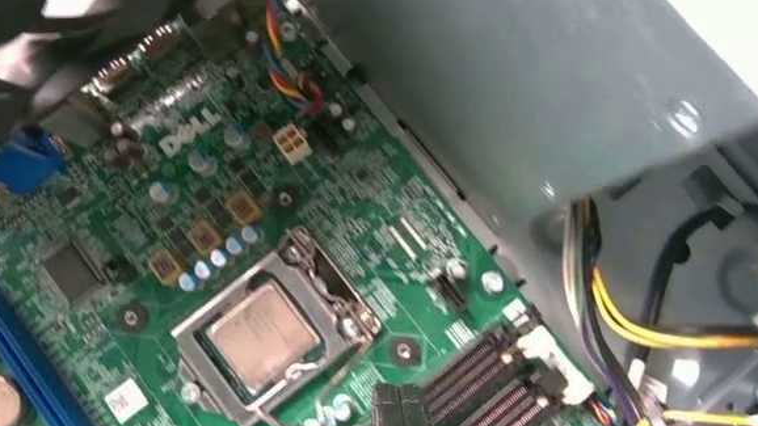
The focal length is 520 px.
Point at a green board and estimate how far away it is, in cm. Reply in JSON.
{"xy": [361, 184], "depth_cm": 20.7}
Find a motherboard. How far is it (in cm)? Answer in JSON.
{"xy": [194, 282], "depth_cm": 19.4}
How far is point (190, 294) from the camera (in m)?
0.201
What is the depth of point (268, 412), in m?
0.193
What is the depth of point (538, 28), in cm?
9.4
